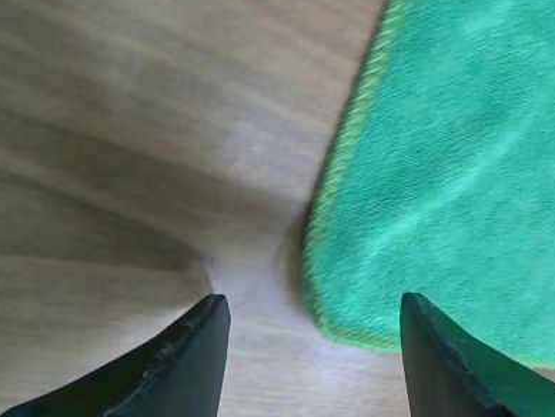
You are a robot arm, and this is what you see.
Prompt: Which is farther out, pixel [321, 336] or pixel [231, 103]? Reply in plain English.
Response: When pixel [321, 336] and pixel [231, 103] are compared by camera distance, the farther is pixel [321, 336].

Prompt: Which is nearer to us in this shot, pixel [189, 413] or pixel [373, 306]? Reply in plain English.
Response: Out of pixel [189, 413] and pixel [373, 306], closest to the camera is pixel [189, 413].

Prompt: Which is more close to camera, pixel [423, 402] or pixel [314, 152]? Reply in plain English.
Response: Between pixel [423, 402] and pixel [314, 152], the one closer to the camera is pixel [423, 402].

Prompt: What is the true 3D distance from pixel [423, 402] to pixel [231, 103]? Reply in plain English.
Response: The Euclidean distance from pixel [423, 402] to pixel [231, 103] measures 8.7 centimetres.

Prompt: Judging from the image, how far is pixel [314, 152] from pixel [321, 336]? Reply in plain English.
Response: distance from pixel [314, 152] to pixel [321, 336] is roughly 6.2 centimetres

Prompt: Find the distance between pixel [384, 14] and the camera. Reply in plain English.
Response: Looking through the camera, pixel [384, 14] is about 15.6 centimetres away.

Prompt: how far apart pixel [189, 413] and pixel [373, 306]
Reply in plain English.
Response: As the crow flies, pixel [189, 413] to pixel [373, 306] is 9.4 centimetres.

